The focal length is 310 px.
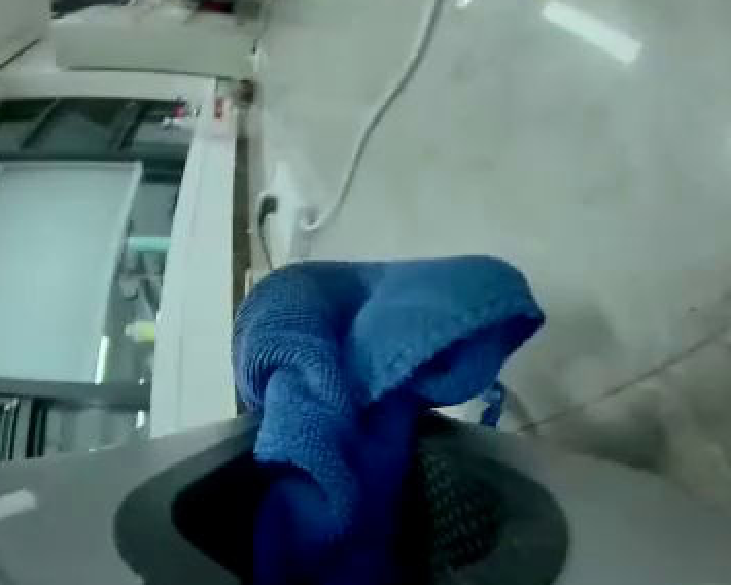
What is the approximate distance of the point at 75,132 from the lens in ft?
5.480

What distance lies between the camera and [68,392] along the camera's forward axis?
943 mm

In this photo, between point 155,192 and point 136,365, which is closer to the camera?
point 136,365

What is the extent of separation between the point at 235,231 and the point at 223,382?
70.3 cm

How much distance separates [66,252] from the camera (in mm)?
1309

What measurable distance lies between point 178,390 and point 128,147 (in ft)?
6.565

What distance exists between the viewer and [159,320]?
3.503ft

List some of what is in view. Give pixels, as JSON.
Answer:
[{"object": "cloth", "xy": [365, 361]}]

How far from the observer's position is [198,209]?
53.97 inches

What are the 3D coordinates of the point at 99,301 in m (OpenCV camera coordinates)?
(-1.331, 0.074, 1.286)

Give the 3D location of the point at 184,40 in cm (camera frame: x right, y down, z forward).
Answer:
(-138.5, -191.8, 174.0)

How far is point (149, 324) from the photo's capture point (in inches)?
43.91

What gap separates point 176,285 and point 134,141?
170.5cm

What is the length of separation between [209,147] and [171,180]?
0.454 meters

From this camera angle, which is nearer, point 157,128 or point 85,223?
point 85,223

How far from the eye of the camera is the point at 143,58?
1.740m

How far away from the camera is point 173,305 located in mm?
1108

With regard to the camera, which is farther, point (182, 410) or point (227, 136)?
point (227, 136)
